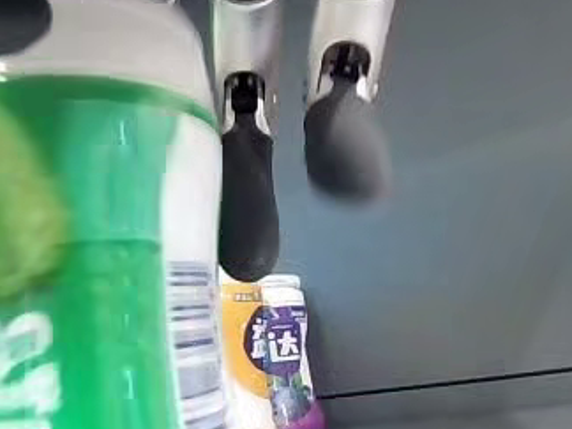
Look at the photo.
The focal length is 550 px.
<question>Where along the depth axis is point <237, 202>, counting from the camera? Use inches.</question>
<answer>4.6</answer>
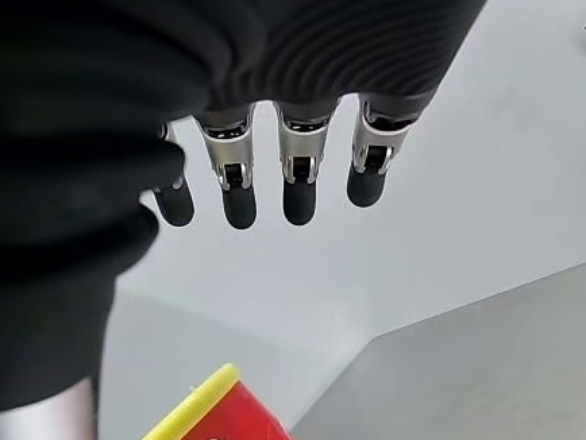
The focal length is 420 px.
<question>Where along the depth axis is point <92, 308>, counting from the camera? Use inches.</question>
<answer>2.3</answer>
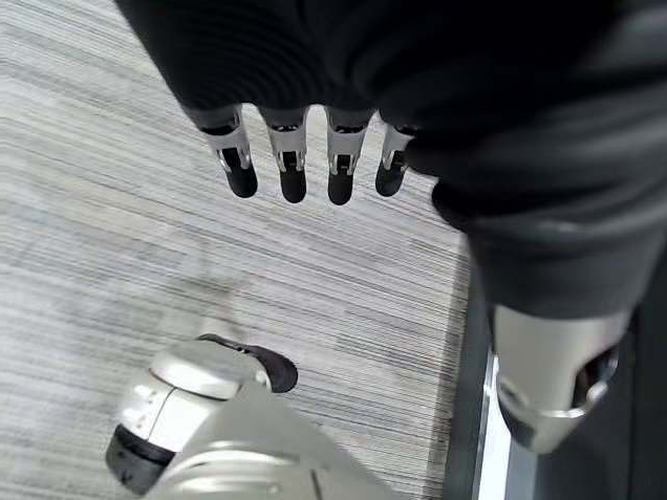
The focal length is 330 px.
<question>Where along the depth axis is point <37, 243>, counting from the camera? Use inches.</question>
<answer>20.5</answer>
